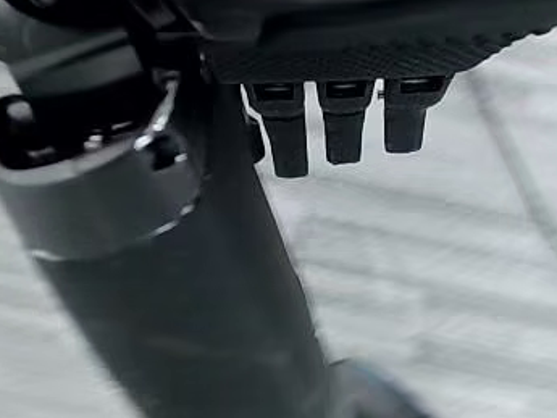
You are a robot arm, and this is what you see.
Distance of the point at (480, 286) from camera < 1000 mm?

yep

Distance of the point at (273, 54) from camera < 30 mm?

nope

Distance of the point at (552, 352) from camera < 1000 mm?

yep

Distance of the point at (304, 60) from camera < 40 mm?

nope

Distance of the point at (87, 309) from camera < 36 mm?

nope

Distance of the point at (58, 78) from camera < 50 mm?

nope

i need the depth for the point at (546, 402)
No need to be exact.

560 mm

